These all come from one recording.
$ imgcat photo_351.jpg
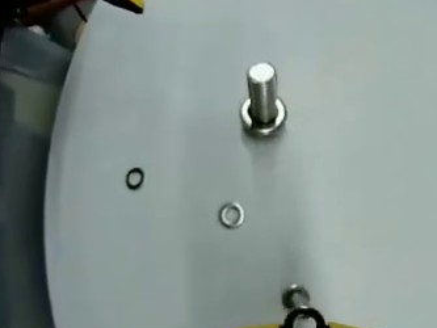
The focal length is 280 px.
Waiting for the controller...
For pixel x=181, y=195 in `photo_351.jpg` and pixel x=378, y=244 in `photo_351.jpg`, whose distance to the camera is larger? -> pixel x=181, y=195 in `photo_351.jpg`
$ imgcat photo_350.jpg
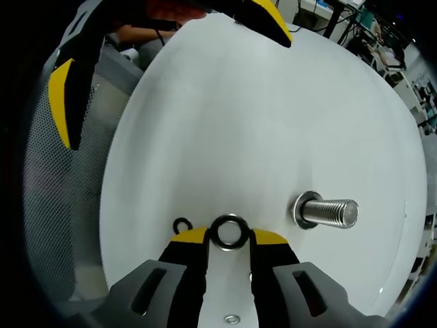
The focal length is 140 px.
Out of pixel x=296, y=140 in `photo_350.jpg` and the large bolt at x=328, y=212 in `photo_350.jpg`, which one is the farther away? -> pixel x=296, y=140 in `photo_350.jpg`
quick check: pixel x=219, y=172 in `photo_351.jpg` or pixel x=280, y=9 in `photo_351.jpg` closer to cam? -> pixel x=219, y=172 in `photo_351.jpg`
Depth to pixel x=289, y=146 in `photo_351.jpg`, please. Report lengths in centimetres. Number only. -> 21.2
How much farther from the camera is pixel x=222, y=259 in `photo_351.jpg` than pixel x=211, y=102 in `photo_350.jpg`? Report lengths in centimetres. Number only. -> 4.4
